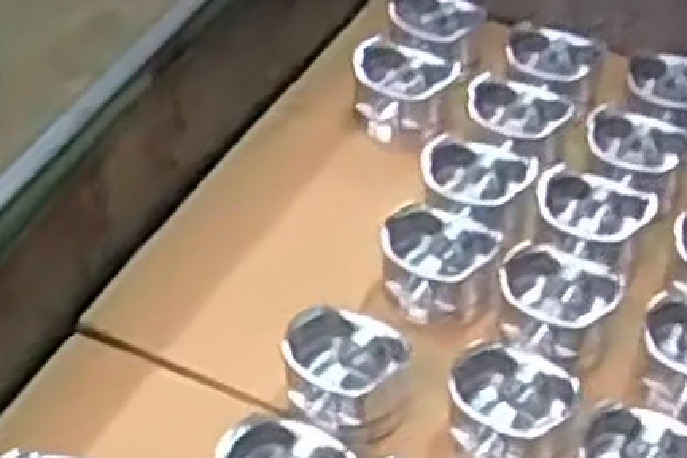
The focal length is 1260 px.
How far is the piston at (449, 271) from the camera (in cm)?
84.2
